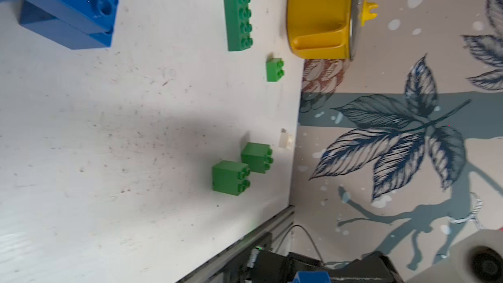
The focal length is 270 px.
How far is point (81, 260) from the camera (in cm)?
20.6
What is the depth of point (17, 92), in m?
0.157
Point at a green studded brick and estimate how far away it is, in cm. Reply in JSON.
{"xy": [230, 172], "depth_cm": 34.8}
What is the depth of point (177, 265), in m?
0.316
